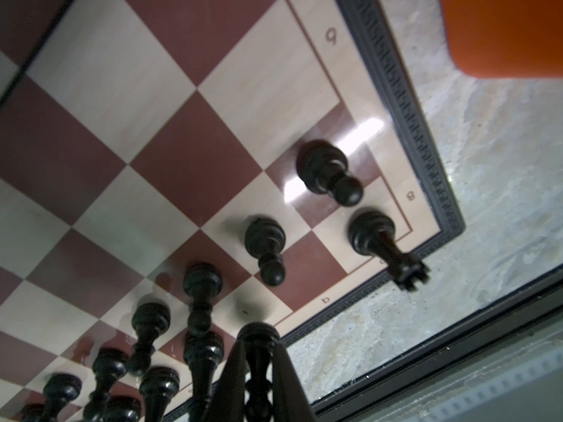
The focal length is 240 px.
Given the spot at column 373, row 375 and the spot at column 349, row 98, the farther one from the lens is the spot at column 373, row 375.
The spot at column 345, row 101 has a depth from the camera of 3 in.
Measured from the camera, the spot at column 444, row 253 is 6 in away.
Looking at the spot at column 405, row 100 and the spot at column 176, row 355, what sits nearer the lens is the spot at column 405, row 100.
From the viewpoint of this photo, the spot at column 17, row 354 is 4 in away.
